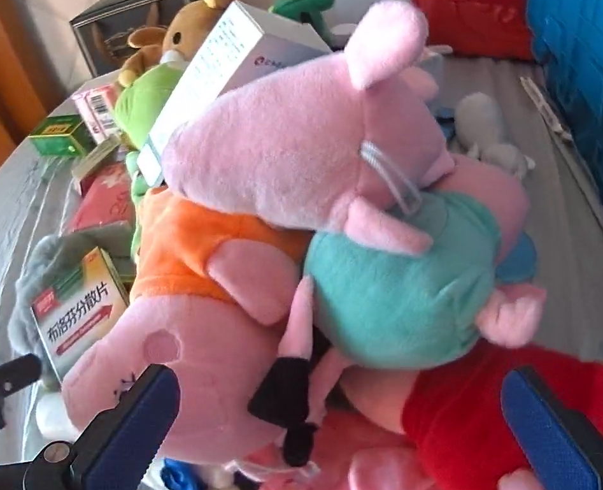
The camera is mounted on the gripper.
Prompt: Give the depth of point [335, 46] relative to the camera. I need it in centimeters. Use a full sentence.
Response: The estimated depth of point [335, 46] from the camera is 47.3 cm.

Prompt: Could you tell me how far apart point [335, 338] and point [356, 153] really are (centimeters)? Use a full sentence.
Response: The vector from point [335, 338] to point [356, 153] has a length of 7.7 cm.

Prompt: Along the viewing direction, how far away is point [88, 182] (centimeters)? Tell me briefly.
Response: By my estimate, point [88, 182] is 42.0 cm from the camera.

Prompt: closest to cam between point [337, 123] and point [335, 338]? Use a full sentence.
Response: Of point [337, 123] and point [335, 338], the lower depth value goes to point [337, 123].

